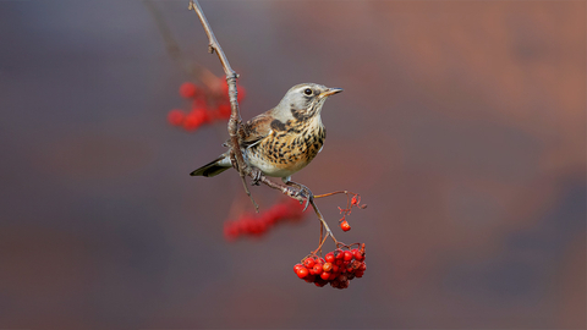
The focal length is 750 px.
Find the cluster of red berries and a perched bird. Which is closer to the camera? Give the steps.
Cluster of red berries: at (263, 220), depth ≈ 110.9 cm
Perched bird: at (281, 135), depth ≈ 93.1 cm
Compare the depths: 93.1 < 110.9
Closer: perched bird
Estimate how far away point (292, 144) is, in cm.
92.2
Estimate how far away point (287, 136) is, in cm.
92.7
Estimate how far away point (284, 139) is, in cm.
92.8
